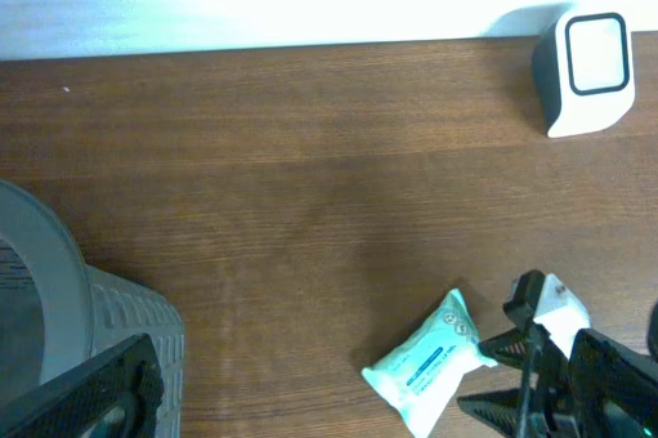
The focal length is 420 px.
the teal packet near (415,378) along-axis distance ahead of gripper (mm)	227
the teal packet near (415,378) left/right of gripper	right
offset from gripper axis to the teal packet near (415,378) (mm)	47 right, 262 down
